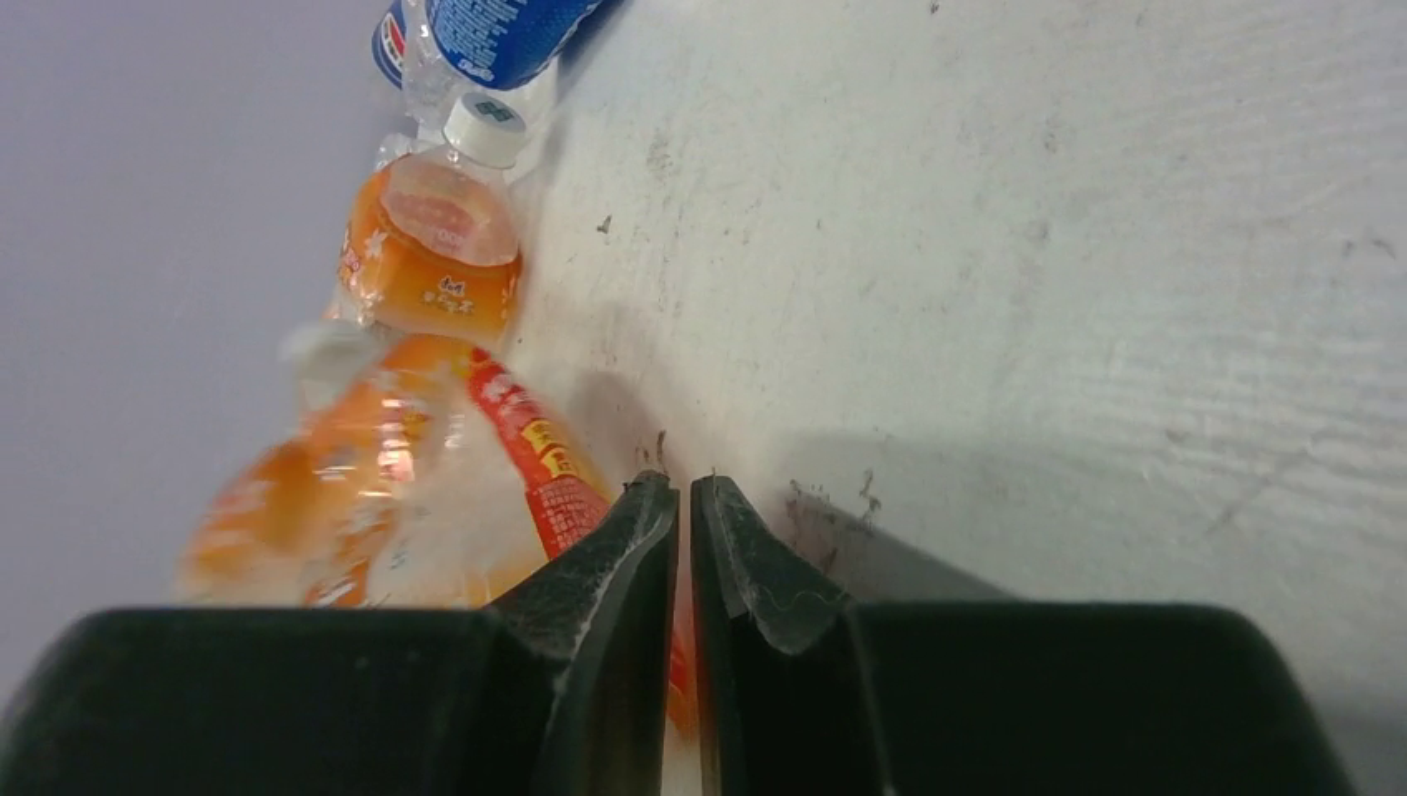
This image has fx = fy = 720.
1. Should a planner that only sees the right half of the picture be able to grasp the white cap located at [485, 128]?
no
2. Relative to the white cap located at [485, 128], is the camera's pointing error a rightward one?
yes
